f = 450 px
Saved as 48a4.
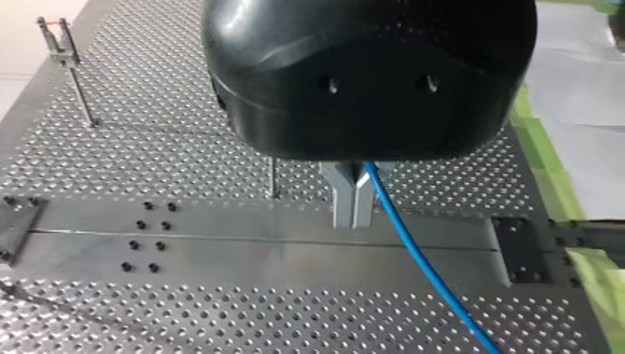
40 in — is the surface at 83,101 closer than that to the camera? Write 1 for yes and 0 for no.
1
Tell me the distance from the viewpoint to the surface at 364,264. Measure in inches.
21.2
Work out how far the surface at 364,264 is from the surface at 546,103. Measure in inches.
18.9
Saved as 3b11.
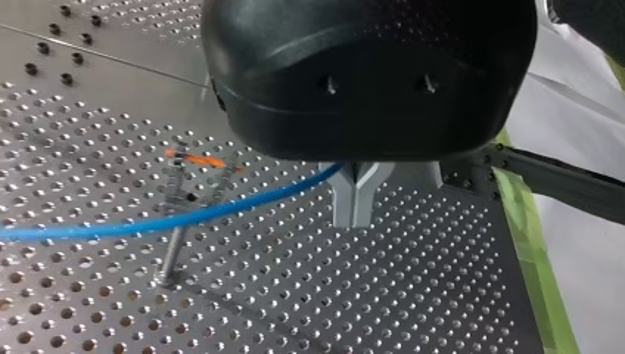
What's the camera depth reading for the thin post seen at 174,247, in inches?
12.5
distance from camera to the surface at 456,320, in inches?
17.2
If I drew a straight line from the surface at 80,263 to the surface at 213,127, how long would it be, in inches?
7.2
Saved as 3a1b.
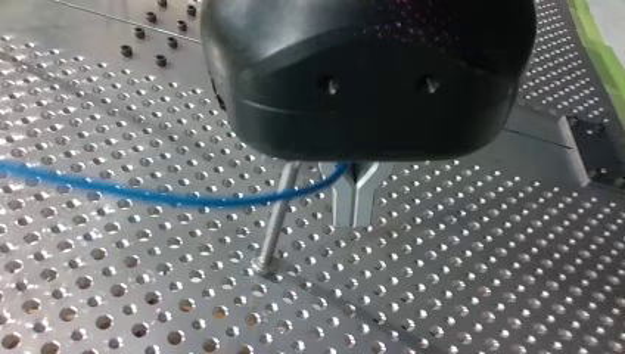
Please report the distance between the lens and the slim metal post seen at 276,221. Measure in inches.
10.1
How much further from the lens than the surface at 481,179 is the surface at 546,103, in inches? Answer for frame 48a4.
5.4
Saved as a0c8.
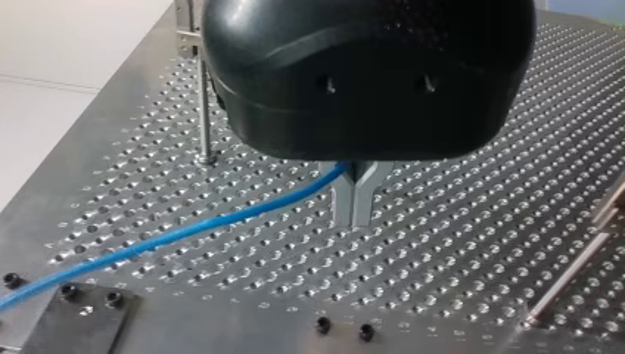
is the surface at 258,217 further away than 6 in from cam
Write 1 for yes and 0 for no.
1
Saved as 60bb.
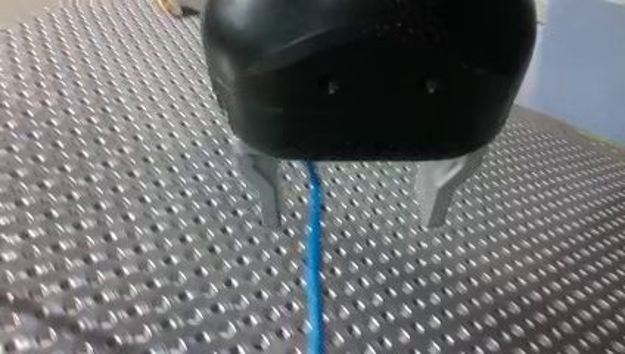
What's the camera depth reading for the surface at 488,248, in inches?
14.6
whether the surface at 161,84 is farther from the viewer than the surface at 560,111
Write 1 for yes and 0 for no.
0
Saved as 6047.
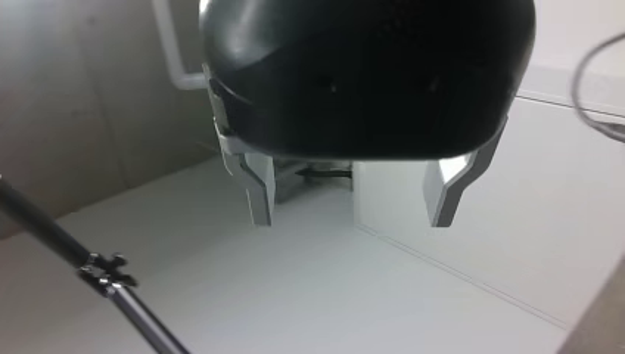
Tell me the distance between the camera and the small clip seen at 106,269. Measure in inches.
26.4
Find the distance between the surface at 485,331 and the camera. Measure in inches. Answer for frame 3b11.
17.5
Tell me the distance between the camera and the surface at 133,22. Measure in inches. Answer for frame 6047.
82.5
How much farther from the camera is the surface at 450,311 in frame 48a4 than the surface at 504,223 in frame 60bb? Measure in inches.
3.9
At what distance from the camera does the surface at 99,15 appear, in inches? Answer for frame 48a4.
34.5
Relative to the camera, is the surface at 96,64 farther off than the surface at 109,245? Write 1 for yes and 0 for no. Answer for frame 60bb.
1
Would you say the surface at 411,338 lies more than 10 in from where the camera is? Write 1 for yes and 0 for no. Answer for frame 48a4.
1
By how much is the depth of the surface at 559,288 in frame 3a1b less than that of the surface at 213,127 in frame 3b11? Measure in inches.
4.7
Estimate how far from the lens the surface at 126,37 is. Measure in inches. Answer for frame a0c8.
54.2
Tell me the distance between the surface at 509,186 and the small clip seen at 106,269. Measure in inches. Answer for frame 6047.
42.9
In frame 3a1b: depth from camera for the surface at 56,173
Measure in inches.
11.8
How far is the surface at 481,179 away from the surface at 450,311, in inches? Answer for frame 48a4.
8.8
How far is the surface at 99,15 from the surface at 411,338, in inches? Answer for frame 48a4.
32.5
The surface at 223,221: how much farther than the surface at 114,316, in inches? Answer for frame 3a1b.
2.2
